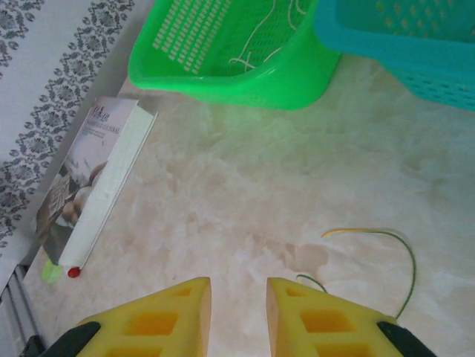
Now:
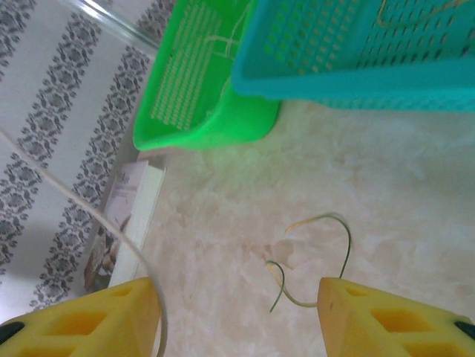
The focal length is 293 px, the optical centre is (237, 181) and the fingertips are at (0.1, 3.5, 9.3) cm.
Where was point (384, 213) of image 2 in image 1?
[470, 250]
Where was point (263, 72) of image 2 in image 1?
[357, 22]
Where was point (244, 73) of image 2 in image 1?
[337, 16]
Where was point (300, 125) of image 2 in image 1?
[359, 105]
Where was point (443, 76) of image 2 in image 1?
out of view
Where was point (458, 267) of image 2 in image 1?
out of view
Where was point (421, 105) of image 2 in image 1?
out of view
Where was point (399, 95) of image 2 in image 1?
out of view
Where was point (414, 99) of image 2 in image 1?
out of view
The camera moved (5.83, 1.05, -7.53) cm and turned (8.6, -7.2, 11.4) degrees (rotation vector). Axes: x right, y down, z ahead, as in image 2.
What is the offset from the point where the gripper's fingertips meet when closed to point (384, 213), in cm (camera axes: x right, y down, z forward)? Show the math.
Match in image 1: (470, 250)
Lens distortion: small
With the camera's turn undone = (470, 250) rotated by (-8.6, 7.2, -11.4) degrees = (564, 250)
Disparity in x = 564 − 384 = 180 px
Pixels from centre = 564 − 237 = 327 px
Depth = (focal length × move right − pixels from centre × move ahead) ÷ disparity = (293 × 5.83 − 327 × (-7.53)) ÷ 180 = (1708.19 − (-2462.31)) ÷ 180 = 4170.5 ÷ 180 = 23.2 cm
Right of the camera = (x − centre x) × depth ÷ focal length = (384 − 237) × 23.2 ÷ 293 = 11.6 cm
Down from the camera = (y − centre y) × depth ÷ focal length = (213 − 181) × 23.2 ÷ 293 = 2.5 cm
From the fingertips = (right, down, depth) − fingertips = (11.6, 2.5, 23.2) − (0.1, 3.5, 9.3) = (11.5, -1.0, 13.9) cm
Between the fingers? no
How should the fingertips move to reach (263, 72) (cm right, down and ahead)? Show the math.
Match in image 1: (357, 22)
Lens distortion: small
With the camera's turn undone = (357, 22) rotated by (-8.6, 7.2, -11.4) degrees = (362, 45)
Disparity in x = 362 − 263 = 99 px
Pixels from centre = 362 − 237 = 125 px
Depth = (focal length × move right − pixels from centre × move ahead) ÷ disparity = (293 × 5.83 − 125 × (-7.53)) ÷ 99 = (1708.19 − (-941.25)) ÷ 99 = 2649.44 ÷ 99 = 26.8 cm
Right of the camera = (x − centre x) × depth ÷ focal length = (263 − 237) × 26.8 ÷ 293 = 2.4 cm
Down from the camera = (y − centre y) × depth ÷ focal length = (72 − 181) × 26.8 ÷ 293 = -10.0 cm
From the fingertips = (right, down, depth) − fingertips = (2.4, -10.0, 26.8) − (0.1, 3.5, 9.3) = (2.3, -13.5, 17.5) cm
Between the fingers? no
